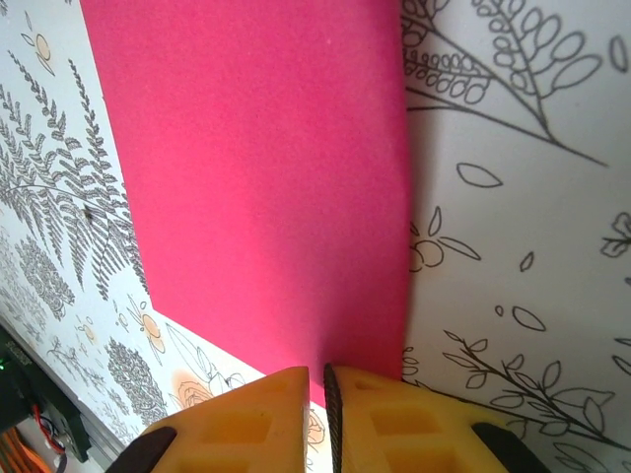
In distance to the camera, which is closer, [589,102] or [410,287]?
[589,102]

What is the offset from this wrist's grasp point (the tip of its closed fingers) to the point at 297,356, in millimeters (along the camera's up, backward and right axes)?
(5, -5, -7)

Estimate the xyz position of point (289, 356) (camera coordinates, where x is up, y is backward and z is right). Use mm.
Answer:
(-31, -101, -8)

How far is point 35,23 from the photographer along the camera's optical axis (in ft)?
0.376

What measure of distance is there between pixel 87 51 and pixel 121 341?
0.126 meters

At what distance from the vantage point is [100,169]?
12.5 centimetres

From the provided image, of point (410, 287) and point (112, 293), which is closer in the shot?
point (410, 287)

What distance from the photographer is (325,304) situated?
0.085m

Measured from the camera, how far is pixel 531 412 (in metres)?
0.065

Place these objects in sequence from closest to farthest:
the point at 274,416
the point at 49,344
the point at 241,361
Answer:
the point at 274,416 < the point at 241,361 < the point at 49,344

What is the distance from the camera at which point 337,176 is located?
7.0 centimetres

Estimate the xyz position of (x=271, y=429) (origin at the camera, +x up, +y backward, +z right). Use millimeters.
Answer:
(-32, -63, -8)

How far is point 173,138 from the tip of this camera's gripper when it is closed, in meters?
0.071

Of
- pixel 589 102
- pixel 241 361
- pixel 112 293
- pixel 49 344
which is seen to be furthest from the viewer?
pixel 49 344

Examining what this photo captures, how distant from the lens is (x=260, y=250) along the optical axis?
9.2cm

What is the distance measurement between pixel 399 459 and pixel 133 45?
10.2 centimetres

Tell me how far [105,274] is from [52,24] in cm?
9.1

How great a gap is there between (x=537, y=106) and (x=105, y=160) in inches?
4.73

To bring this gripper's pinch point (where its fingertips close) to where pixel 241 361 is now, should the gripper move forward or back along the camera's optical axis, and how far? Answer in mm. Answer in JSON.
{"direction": "forward", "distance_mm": 23}

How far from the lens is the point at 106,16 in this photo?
0.092 m

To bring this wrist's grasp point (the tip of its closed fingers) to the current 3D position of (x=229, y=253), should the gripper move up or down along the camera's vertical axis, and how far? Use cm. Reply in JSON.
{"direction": "up", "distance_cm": 3.1}

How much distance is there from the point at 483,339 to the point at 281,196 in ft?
0.154

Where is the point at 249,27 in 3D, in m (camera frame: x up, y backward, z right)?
(0.037, -0.068, -0.012)

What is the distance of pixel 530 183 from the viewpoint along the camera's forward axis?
0.052 m

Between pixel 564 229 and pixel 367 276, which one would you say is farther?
pixel 367 276

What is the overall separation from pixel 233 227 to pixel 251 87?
0.035 m

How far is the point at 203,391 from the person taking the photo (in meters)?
0.143
